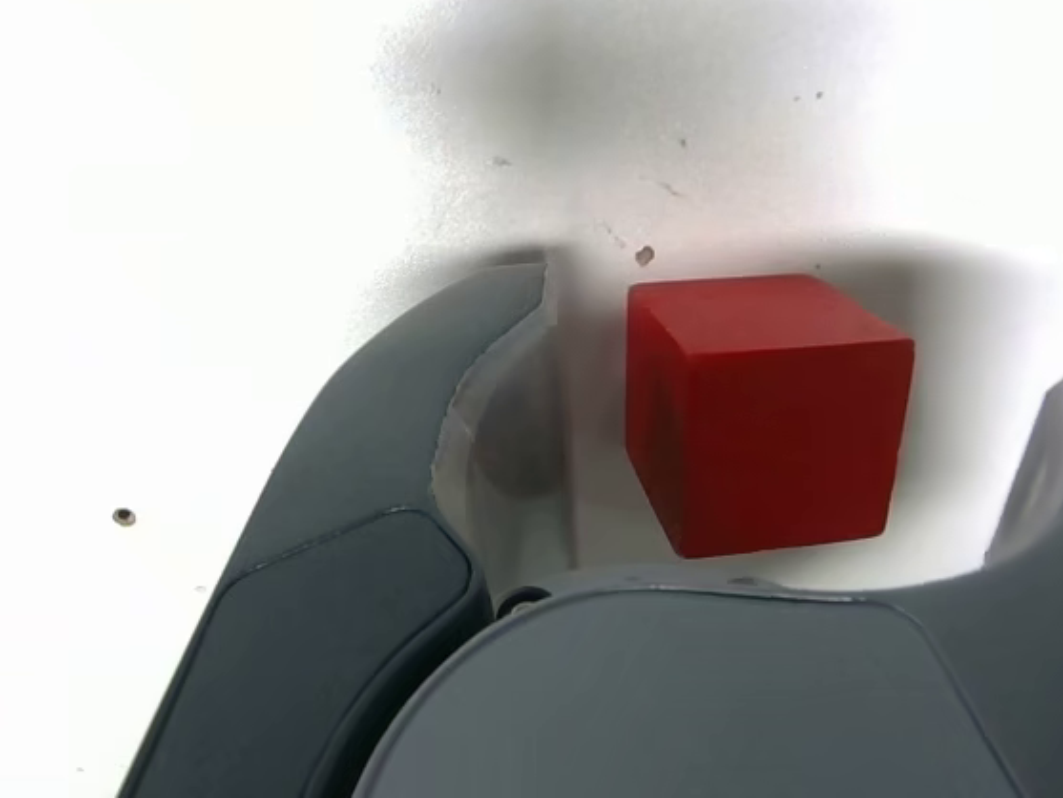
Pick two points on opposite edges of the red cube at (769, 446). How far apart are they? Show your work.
Real size ≈ 5.6 cm
Edge pixels: (769, 275), (769, 550)
Size in pixels = 550 − 275 = 275 px
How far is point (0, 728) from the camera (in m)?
0.172
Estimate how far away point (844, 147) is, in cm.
15.4
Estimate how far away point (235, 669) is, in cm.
6.3
